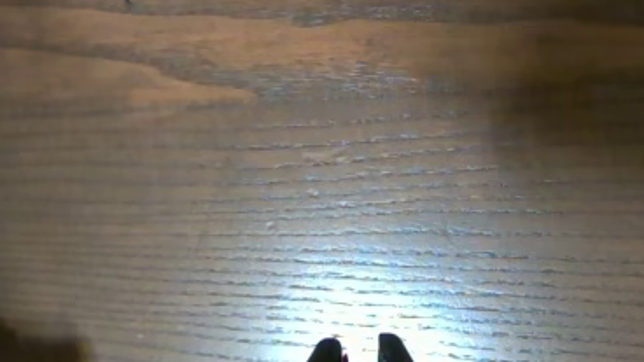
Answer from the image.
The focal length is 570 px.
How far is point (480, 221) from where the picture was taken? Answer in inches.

6.0 inches

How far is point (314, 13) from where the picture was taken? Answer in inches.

6.3 inches

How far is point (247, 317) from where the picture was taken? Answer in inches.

7.1 inches

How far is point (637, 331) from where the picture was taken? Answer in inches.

5.7 inches

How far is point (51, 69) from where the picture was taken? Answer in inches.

7.5 inches

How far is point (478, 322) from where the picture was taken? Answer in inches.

6.2 inches

